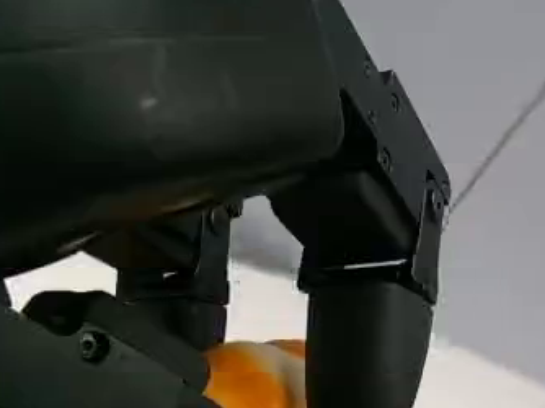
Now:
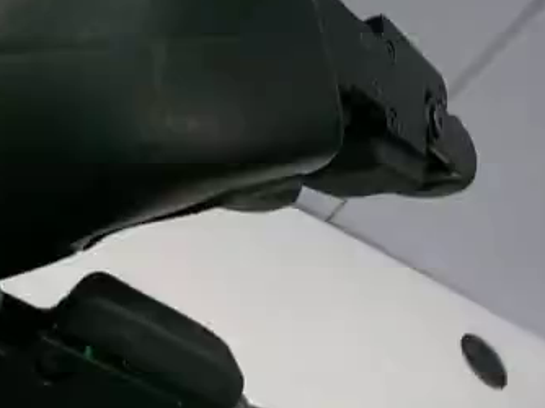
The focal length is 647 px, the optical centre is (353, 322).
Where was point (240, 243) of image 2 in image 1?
[275, 327]
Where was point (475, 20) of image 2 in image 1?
[492, 69]
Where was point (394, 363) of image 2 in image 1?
out of view
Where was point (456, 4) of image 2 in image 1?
[469, 56]
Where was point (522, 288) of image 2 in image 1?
out of view
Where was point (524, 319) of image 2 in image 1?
out of view
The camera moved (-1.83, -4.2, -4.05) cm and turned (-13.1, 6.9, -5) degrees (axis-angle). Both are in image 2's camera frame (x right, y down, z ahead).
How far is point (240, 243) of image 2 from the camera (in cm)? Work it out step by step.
Match in image 1: (275, 327)
Lens distortion: small
With the camera's turn undone = (275, 327) rotated by (13.1, -6.9, 5) degrees = (198, 164)
Shift in y = 164 − 243 = -79 px
Pixels from centre = 164 − 322 = -158 px
Depth = (focal length × move down − pixels from centre × move ahead) ÷ shift = (647 × (-4.2) − (-158) × (-4.05)) ÷ (-79) = (-2717.4 − 639.9) ÷ (-79) = -3357.3 ÷ (-79) = 42.5 cm
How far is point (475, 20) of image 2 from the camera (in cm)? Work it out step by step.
Match in image 1: (492, 69)
Lens distortion: small
With the camera's turn undone = (492, 69) rotated by (13.1, -6.9, 5) degrees = (455, -102)
Shift in y = -102 − 20 = -122 px
Pixels from centre = -102 − 322 = -424 px
Depth = (focal length × move down − pixels from centre × move ahead) ÷ shift = (647 × (-4.2) − (-424) × (-4.05)) ÷ (-122) = (-2717.4 − 1717.2) ÷ (-122) = -4434.6 ÷ (-122) = 36.3 cm
